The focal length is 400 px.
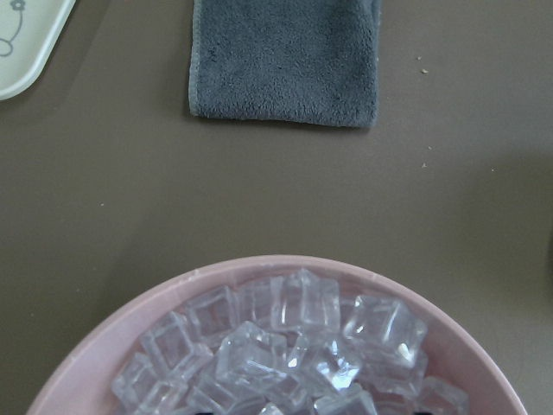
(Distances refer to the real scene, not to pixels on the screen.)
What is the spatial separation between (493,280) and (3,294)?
1.000 feet

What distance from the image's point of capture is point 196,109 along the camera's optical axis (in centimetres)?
25.6

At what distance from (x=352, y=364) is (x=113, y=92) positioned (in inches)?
8.83

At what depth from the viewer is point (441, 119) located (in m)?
0.27

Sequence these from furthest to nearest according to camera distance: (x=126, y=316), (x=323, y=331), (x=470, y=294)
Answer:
(x=470, y=294) > (x=323, y=331) > (x=126, y=316)

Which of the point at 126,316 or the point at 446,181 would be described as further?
the point at 446,181

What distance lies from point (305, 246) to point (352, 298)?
0.302 ft

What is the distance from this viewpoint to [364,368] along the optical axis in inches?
6.76

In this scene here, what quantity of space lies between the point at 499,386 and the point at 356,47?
0.684 ft

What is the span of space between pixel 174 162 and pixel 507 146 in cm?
22.5

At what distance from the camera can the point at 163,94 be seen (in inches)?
10.60

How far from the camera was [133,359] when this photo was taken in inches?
7.11

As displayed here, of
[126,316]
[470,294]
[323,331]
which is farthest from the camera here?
[470,294]

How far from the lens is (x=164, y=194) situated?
0.26 m

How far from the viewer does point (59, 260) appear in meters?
0.25

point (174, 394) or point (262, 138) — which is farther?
point (262, 138)

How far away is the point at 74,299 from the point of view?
24.3 centimetres

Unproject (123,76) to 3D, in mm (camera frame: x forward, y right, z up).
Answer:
(270, -104, 88)

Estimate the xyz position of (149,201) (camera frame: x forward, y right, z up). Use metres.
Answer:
(0.256, -0.082, 0.003)

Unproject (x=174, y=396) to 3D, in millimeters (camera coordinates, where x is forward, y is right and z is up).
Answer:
(179, -46, -85)

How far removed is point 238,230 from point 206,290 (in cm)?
8.4

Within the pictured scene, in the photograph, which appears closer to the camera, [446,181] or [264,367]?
[264,367]

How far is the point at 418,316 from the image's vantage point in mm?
161
